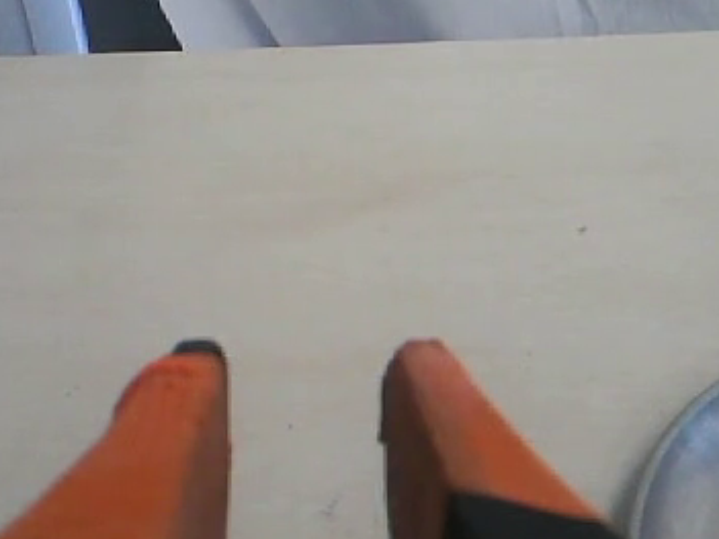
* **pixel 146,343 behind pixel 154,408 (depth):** 31.9 cm.
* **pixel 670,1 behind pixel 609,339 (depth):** 36.4 cm.
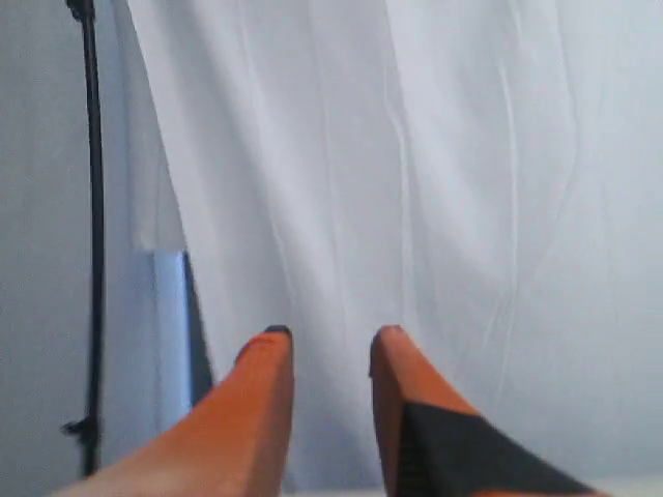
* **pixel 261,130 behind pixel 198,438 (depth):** 75.5 cm.
